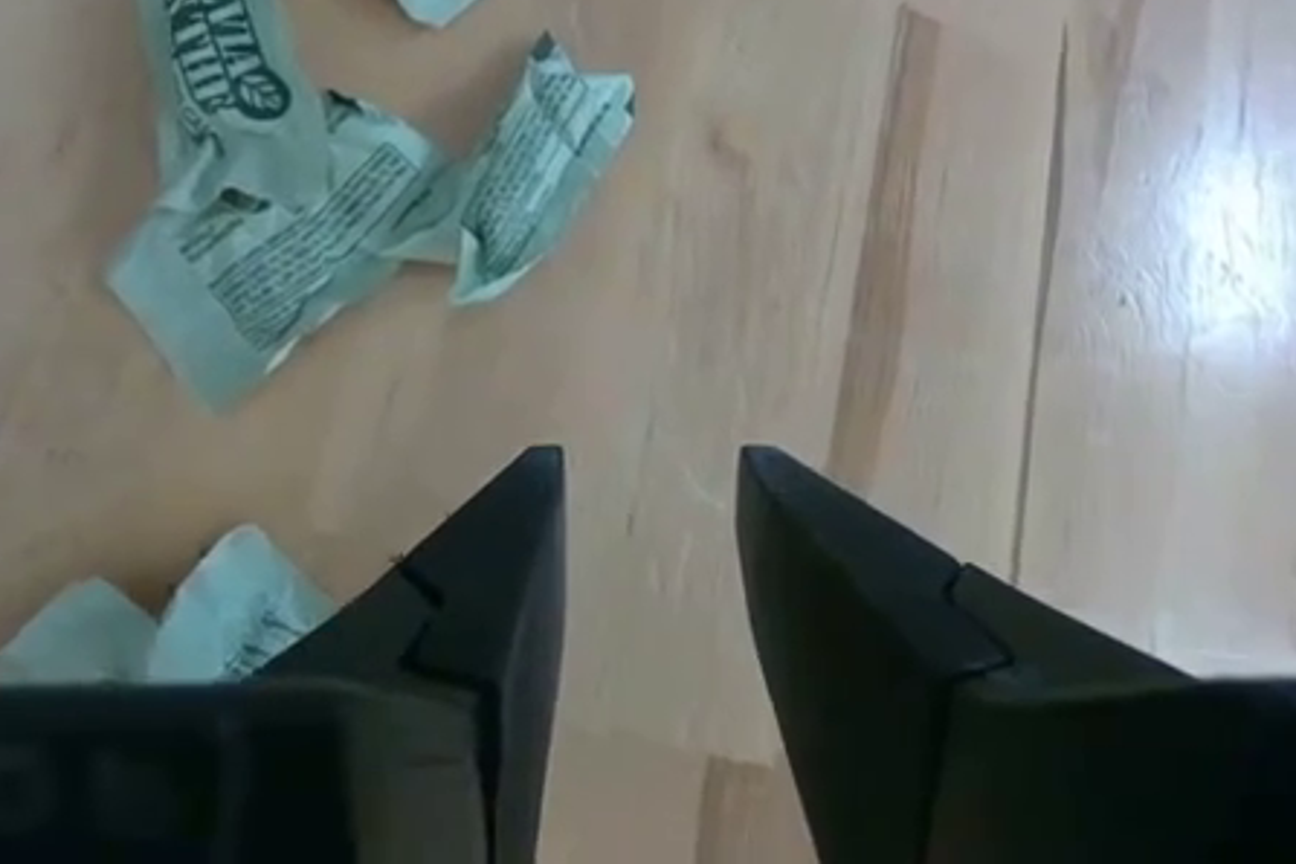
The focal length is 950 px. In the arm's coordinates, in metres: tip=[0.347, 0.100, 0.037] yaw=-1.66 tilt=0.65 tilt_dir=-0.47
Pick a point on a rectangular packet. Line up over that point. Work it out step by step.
Rectangular packet: pixel (236, 97)
Spot straight below the gripper: (563, 521)
Gap right in the picture ≈ -0.055 m
Gap up in the picture ≈ 0.059 m
Picture right, in the arm's axes = (cos(yaw), sin(yaw)) = (cos(-1.66), sin(-1.66)) = (-0.089, -0.996)
Picture up, in the arm's axes = (-sin(yaw), cos(yaw)) = (0.996, -0.089)
Move = gap right * picture right + gap up * picture up = -0.055 * (-0.089, -0.996) + 0.059 * (0.996, -0.089) = (0.064, 0.050) m
Goal = tip + move = (0.347, 0.100) + (0.064, 0.050) = (0.411, 0.150) m
Distance to move = sqrt(0.064^2 + 0.050^2) = 0.081 m
Lined up to begin with (within 0.02 m)? 0.081 >= 0.02, so no
